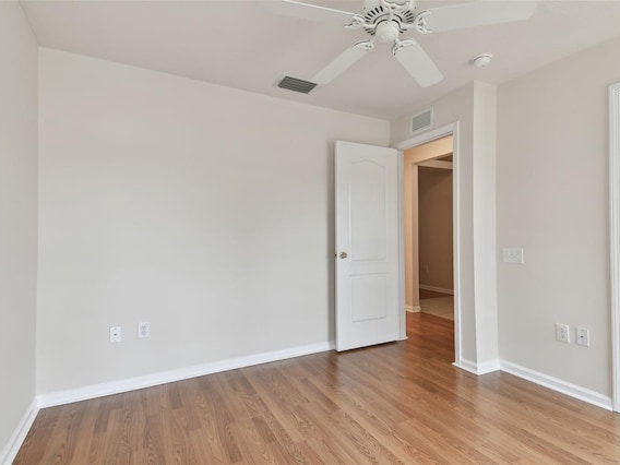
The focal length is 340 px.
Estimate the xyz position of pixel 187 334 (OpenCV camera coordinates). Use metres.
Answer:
(-1.01, 0.85, 2.87)

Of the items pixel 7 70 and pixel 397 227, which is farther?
pixel 397 227

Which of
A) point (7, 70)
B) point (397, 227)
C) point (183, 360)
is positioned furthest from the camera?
point (397, 227)

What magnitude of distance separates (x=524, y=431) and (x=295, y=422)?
4.48ft

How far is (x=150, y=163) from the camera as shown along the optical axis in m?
2.76

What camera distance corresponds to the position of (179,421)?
2188 millimetres

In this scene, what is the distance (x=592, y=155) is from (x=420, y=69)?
1.44 metres

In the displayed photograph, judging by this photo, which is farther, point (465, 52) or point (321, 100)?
point (321, 100)

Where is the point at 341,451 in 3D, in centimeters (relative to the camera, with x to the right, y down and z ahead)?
(17, 118, 183)

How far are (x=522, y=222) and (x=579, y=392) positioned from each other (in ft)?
4.25

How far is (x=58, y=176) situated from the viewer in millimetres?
2487

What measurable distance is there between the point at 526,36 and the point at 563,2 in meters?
0.33

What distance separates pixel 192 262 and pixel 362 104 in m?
2.23

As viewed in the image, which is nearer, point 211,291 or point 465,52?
point 465,52

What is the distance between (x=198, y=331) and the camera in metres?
2.91

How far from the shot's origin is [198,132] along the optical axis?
9.64 feet

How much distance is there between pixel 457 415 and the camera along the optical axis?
7.04 feet

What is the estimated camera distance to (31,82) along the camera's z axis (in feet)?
7.53

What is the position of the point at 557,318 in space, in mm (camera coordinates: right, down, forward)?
(1876, 650, 2498)

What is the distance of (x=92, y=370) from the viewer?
2.56m

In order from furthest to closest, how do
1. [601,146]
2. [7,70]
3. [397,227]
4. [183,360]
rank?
[397,227] > [183,360] > [601,146] > [7,70]

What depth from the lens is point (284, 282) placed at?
3290 mm

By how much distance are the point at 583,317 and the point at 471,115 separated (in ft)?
5.84
